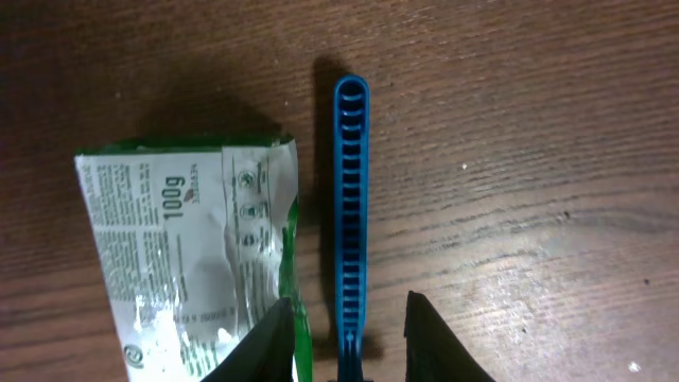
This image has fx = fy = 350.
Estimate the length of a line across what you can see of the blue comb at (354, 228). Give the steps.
Physical size ≈ 1.1 cm
Opposite edges: (334, 228), (366, 228)
Apparent size = 366 − 334 = 32 px
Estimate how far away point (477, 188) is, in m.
0.12
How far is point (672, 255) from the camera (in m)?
0.13
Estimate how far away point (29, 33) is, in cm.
10.4
